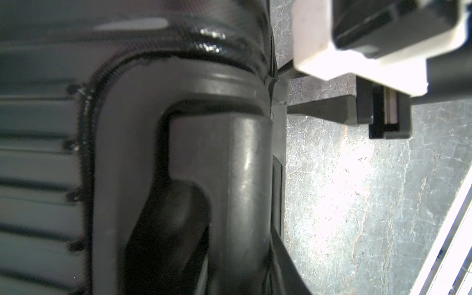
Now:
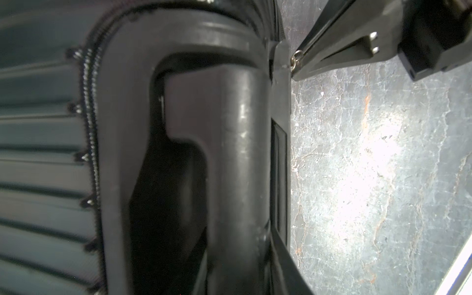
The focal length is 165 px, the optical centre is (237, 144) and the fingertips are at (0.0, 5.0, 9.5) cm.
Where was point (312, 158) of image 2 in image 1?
[297, 176]
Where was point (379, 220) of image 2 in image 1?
[356, 236]
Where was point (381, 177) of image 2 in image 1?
[358, 195]
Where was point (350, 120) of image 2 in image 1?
[331, 142]
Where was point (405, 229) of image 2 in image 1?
[378, 243]
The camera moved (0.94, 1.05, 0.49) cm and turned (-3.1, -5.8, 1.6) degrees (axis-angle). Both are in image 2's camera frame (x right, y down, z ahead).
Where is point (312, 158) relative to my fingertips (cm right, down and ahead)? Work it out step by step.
Same point in image 1: (297, 176)
Lens distortion: small
With the camera's turn undone = (297, 176) rotated by (3.1, 5.8, -1.6) degrees = (317, 166)
Disparity in y = 166 - 158 = 8 px, too small to triangulate
Estimated depth: about 24.5 cm
Right of the camera = (x - centre x) * depth / focal length = (312 - 237) * 24.5 / 165 = 11.1 cm
Down from the camera = (y - centre y) * depth / focal length = (158 - 144) * 24.5 / 165 = 2.1 cm
Offset = (right, down, depth) - fingertips = (11.1, 2.1, 24.5) - (0.0, 5.0, 9.5) = (11.1, -2.9, 15.0) cm
Is that point where the fingertips would close? no
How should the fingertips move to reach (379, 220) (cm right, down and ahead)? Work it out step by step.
Same point in image 1: (356, 236)
Lens distortion: small
With the camera's turn undone = (356, 236) rotated by (3.1, 5.8, -1.6) degrees = (382, 228)
Disparity in y = 228 - 220 = 8 px, too small to triangulate
Estimated depth: about 23.0 cm
Right of the camera: about 19.8 cm
Down from the camera: about 10.0 cm
Offset = (right, down, depth) - fingertips = (19.8, 10.0, 23.0) - (0.0, 5.0, 9.5) = (19.8, 5.0, 13.5) cm
Is that point where the fingertips would close? no
